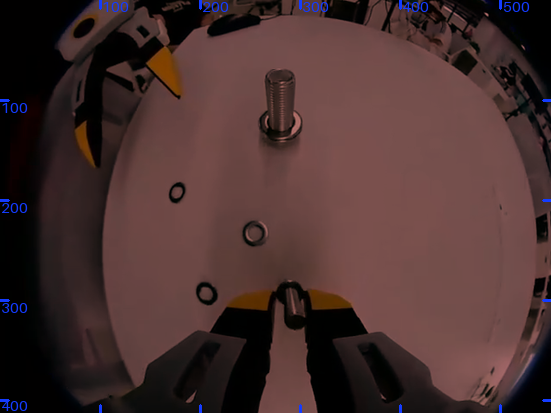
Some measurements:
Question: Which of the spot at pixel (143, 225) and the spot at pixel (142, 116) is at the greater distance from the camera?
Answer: The spot at pixel (142, 116) is the more distant one.

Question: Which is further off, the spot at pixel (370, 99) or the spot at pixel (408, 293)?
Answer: Farther: the spot at pixel (370, 99)

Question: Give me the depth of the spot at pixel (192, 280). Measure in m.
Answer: Maybe 0.129 meters.

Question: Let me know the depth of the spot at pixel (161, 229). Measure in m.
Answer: Looks like 0.141 meters.

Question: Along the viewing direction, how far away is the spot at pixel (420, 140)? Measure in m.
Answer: That's 0.153 meters.

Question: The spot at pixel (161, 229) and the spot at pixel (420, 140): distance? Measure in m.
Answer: They're about 0.285 meters apart.

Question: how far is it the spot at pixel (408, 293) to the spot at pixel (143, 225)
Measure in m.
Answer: Around 0.249 meters, point to point.

